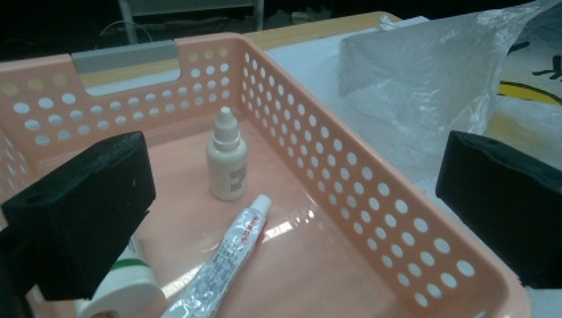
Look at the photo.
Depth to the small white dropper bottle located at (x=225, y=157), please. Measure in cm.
21cm
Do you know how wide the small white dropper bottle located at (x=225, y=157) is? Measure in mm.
29mm
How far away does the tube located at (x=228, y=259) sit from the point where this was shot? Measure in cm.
19cm
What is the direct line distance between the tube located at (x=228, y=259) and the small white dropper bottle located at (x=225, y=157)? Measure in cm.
7cm
